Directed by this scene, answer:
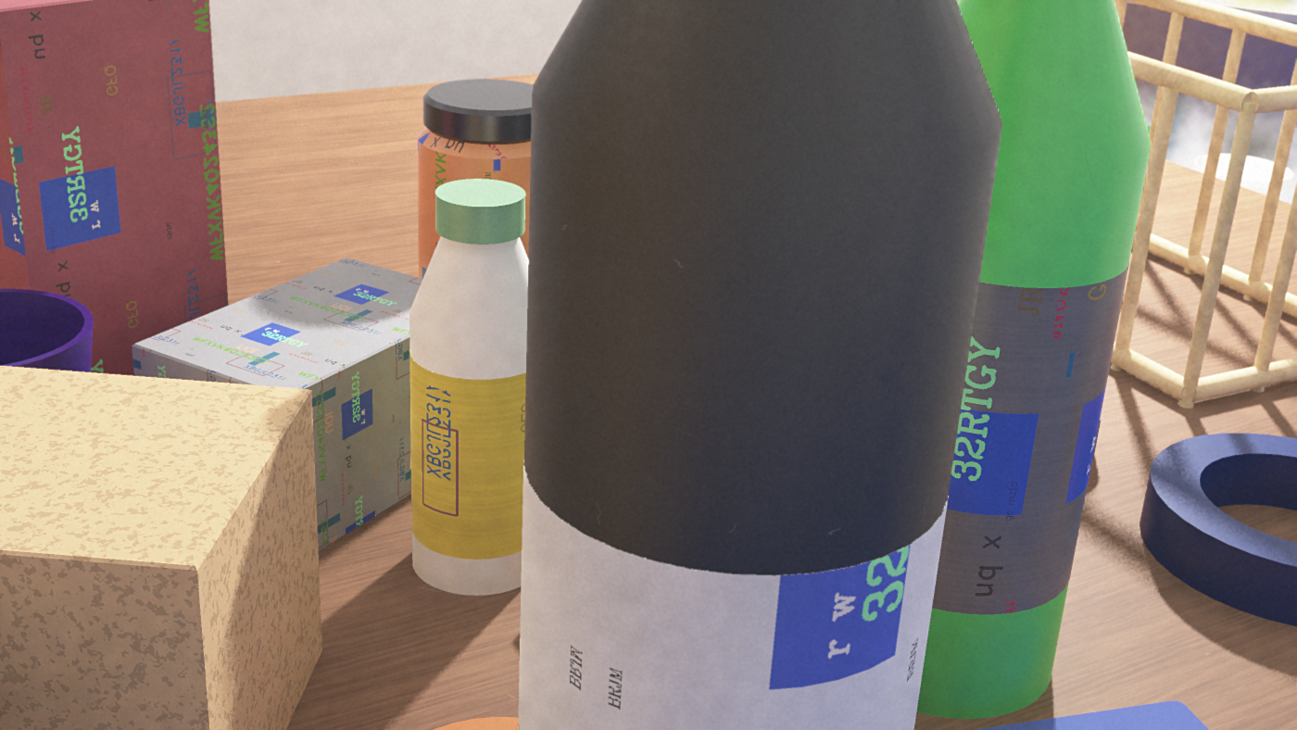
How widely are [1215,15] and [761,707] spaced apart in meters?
0.685

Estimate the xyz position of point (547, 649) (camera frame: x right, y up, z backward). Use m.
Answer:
(-0.020, -0.058, -0.315)

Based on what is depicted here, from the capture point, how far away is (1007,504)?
0.473 metres

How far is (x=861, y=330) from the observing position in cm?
26.9

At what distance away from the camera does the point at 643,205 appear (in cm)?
26.3

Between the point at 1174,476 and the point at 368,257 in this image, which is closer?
the point at 1174,476

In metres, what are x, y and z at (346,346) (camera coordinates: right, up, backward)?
(-0.112, 0.007, -0.580)

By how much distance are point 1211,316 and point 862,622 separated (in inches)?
18.87

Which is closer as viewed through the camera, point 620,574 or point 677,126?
point 677,126

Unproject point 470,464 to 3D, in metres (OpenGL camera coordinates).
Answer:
(-0.061, -0.034, -0.535)

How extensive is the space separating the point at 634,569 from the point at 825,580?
0.036m

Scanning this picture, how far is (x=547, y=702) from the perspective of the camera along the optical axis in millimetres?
320

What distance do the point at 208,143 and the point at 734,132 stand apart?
41.2 cm

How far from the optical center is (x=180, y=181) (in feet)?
2.011

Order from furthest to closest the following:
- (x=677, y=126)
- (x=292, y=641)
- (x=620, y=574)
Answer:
(x=292, y=641)
(x=620, y=574)
(x=677, y=126)

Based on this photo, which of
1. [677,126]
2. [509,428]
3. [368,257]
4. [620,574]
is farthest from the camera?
[368,257]

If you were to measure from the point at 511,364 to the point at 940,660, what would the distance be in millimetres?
171

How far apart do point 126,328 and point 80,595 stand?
0.244 metres

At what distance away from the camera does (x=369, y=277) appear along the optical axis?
646 mm

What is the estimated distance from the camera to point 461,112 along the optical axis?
65.7cm

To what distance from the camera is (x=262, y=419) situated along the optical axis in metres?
0.460

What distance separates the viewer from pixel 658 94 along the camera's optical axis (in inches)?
10.20

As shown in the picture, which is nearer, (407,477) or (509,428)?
(509,428)
